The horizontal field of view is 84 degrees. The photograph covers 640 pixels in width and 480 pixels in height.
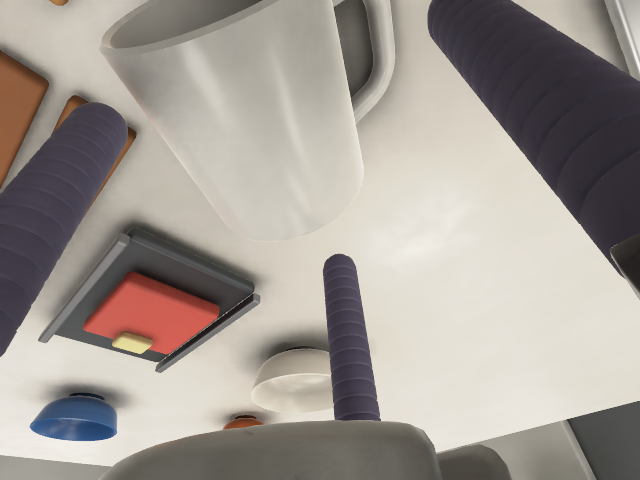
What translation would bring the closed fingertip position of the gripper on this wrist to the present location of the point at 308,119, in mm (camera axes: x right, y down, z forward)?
(4, -9, -10)

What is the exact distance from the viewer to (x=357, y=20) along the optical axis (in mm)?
171

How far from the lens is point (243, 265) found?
0.300m

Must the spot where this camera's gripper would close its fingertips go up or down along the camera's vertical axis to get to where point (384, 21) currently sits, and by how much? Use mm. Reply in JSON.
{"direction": "up", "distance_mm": 66}

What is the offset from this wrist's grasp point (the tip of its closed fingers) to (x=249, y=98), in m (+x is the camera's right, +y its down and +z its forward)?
(-0.014, -0.011, -0.024)

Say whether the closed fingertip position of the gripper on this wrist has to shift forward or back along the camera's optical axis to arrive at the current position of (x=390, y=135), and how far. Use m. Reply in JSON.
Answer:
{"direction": "forward", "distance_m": 0.081}

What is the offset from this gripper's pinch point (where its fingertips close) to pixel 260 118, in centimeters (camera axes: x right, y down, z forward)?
(-1.1, -0.7, -1.9)

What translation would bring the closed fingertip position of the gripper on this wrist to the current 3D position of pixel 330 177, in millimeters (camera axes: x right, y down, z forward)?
(13, 8, 12)

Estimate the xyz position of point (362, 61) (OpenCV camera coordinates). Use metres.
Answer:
(0.022, -0.093, 0.185)

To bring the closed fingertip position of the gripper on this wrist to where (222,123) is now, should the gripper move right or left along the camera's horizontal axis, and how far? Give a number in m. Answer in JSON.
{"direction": "left", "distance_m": 0.024}

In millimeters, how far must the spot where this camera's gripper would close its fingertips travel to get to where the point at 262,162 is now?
15

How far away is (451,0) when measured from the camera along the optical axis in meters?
0.087

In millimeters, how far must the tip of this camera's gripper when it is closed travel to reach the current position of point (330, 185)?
22

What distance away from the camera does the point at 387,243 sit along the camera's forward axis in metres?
0.289

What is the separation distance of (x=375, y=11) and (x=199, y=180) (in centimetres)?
10.9

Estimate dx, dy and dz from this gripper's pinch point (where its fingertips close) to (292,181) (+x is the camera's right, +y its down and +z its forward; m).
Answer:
(-0.002, 0.011, 0.003)

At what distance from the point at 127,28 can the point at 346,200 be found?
0.111m

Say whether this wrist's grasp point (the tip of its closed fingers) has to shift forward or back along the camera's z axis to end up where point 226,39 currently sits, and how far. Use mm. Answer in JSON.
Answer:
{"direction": "back", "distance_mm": 37}

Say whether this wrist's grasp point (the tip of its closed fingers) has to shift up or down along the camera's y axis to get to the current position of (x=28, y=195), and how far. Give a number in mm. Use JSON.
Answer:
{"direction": "down", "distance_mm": 24}

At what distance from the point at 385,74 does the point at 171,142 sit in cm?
11.0
